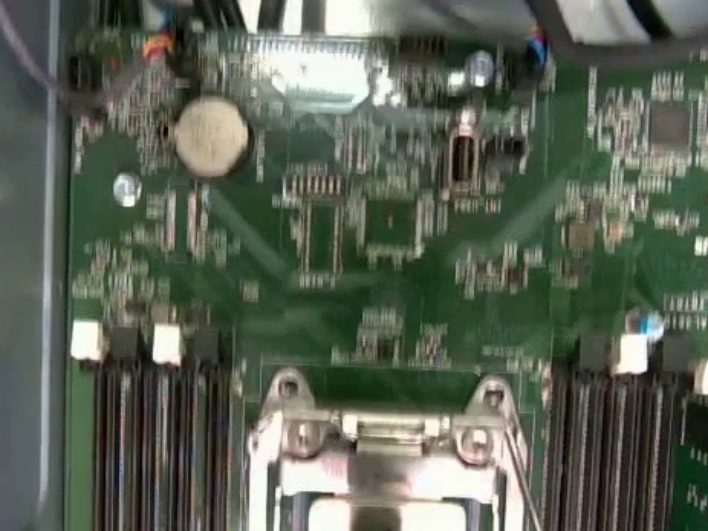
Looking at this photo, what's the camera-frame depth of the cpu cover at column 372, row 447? 15.8 cm
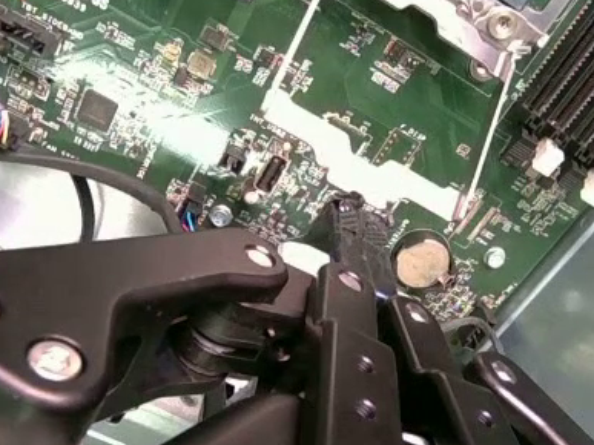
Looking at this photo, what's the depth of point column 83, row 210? 21.8 cm
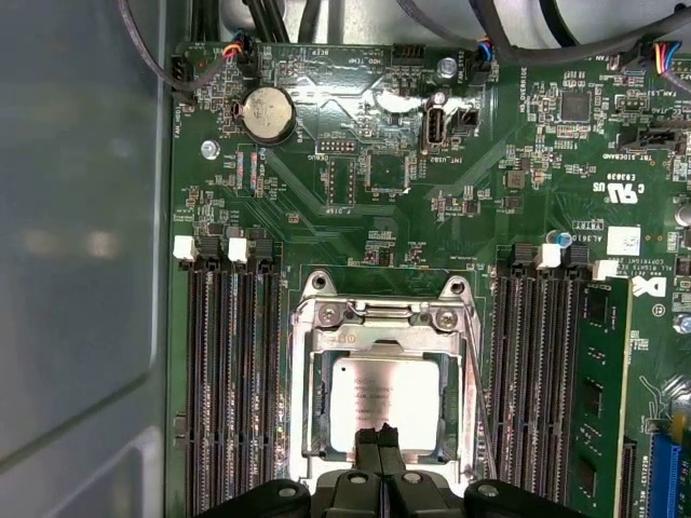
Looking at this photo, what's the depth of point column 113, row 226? 14.1 cm
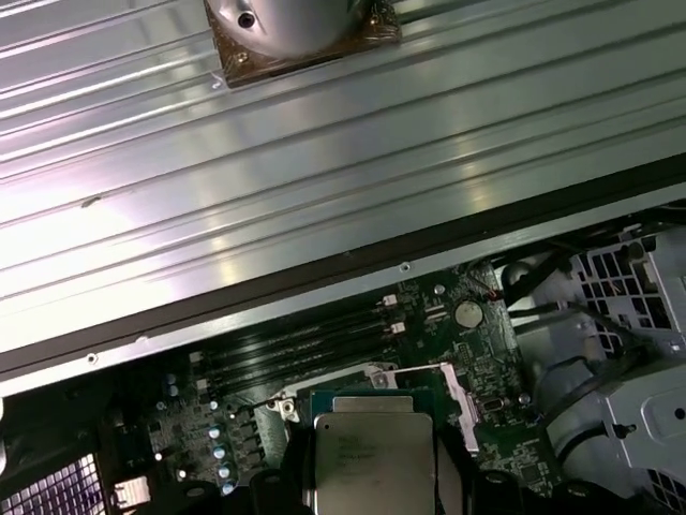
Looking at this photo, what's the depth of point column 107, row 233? 37.1 cm
